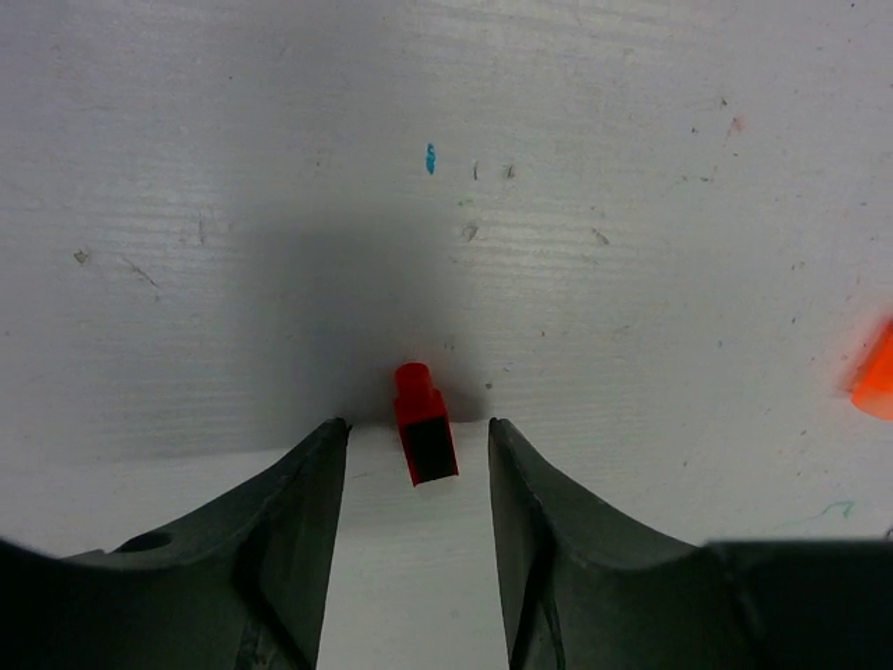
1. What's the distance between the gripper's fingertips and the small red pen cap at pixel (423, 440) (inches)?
0.2 in
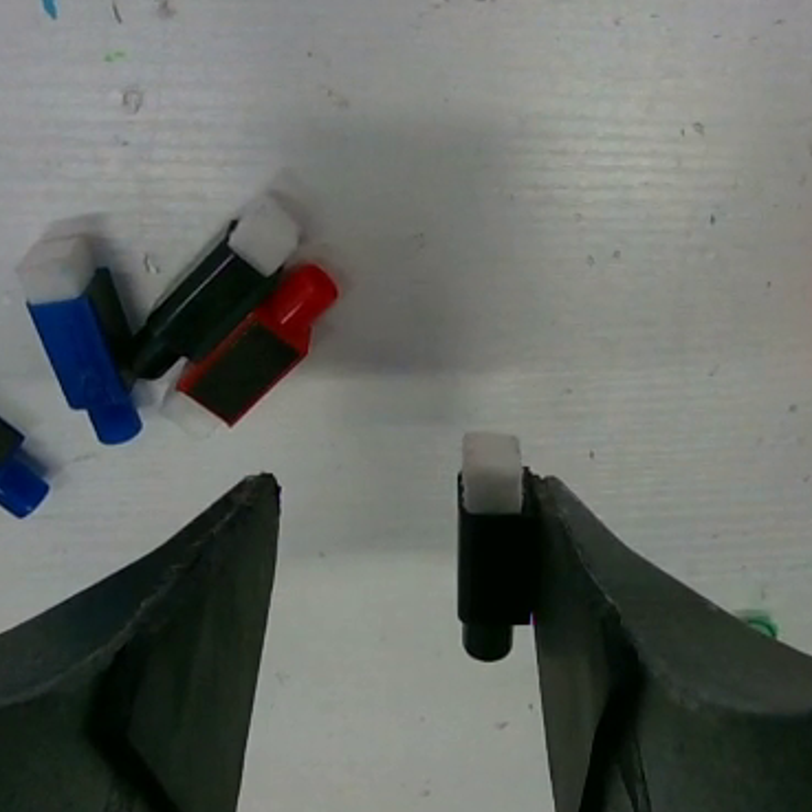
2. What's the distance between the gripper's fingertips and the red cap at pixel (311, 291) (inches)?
1.6 in
